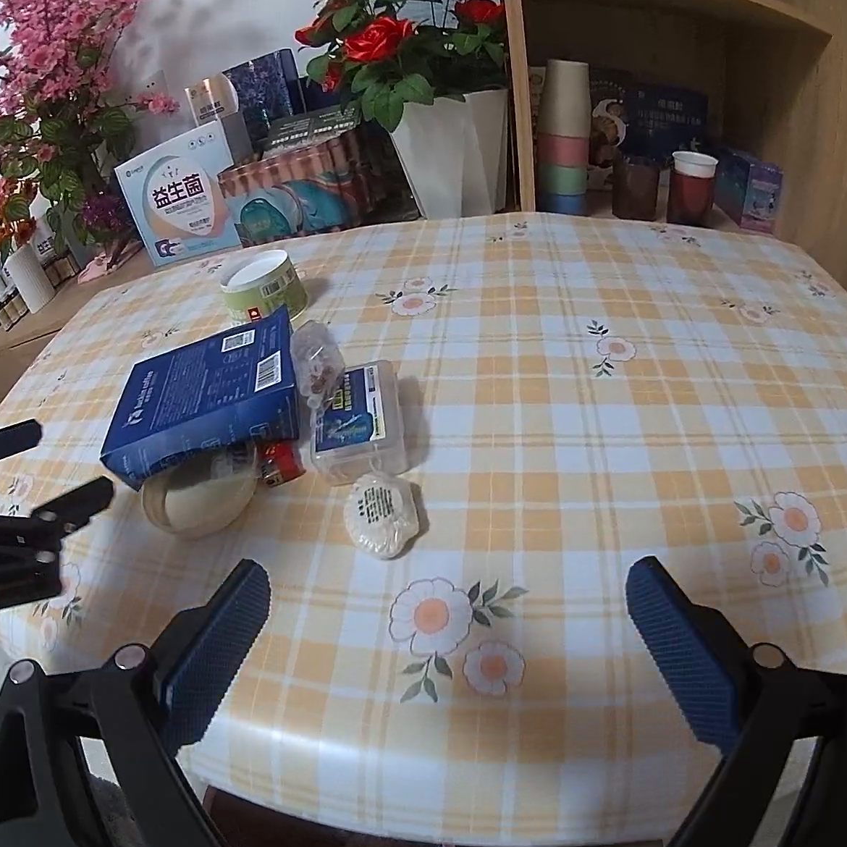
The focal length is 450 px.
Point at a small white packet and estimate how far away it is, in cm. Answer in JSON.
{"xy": [382, 520], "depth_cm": 22.2}
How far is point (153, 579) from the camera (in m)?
0.221
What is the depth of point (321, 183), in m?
0.509
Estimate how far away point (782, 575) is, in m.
0.182
